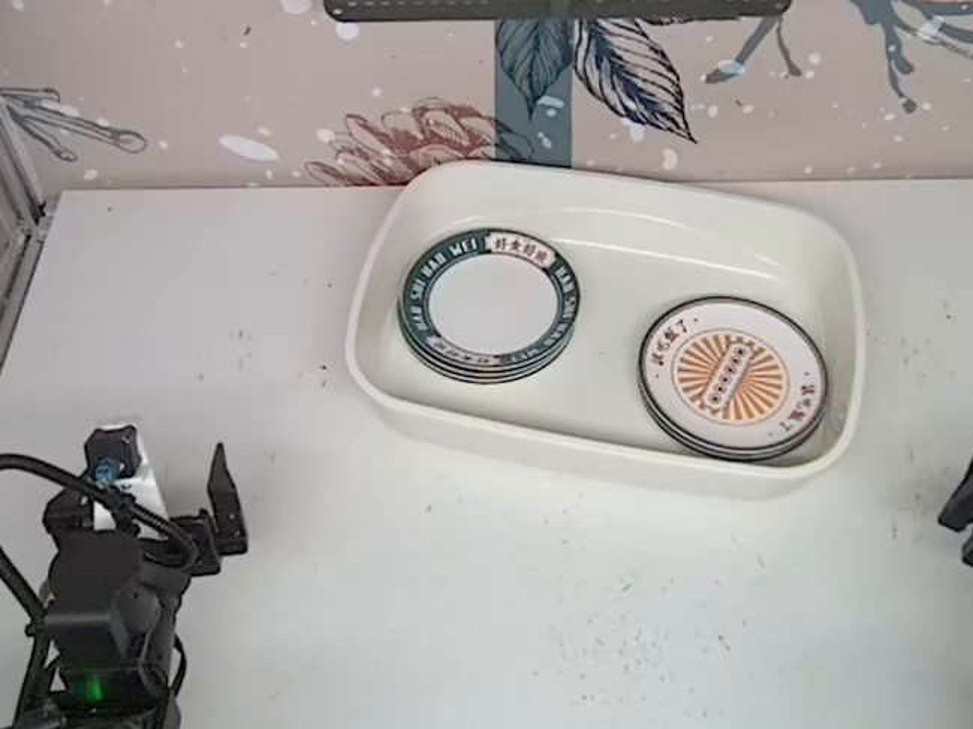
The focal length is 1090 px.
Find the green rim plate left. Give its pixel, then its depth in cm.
(491, 304), 110.6 cm
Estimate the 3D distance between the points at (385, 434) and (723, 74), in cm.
52.6
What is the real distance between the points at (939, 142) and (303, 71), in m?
0.711
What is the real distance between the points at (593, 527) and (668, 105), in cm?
48.8
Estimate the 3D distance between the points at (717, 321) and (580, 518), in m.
0.252
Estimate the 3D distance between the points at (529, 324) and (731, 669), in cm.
37.3
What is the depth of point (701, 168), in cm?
125.6
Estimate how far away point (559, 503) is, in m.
0.986
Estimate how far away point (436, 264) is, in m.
1.132
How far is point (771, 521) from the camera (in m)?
0.970
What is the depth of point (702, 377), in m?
1.049
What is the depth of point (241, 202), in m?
1.245
